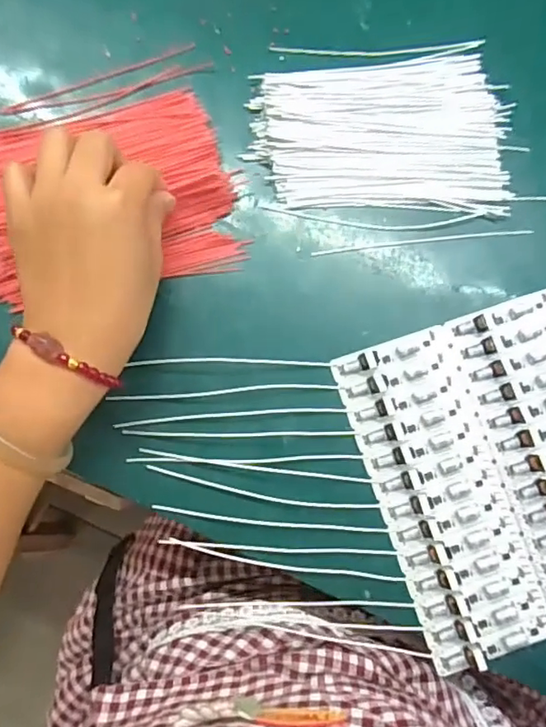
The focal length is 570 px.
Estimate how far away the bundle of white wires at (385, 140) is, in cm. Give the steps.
Edge pixels: (252, 138), (527, 149)
Actual span ≈ 17.7 cm
Span in pixels = √((527 - 252)² + (149 - 138)²) = 275 px
Depth = focal length · actual span / span in pixels = 570 · 17.7 / 275 = 36.7 cm
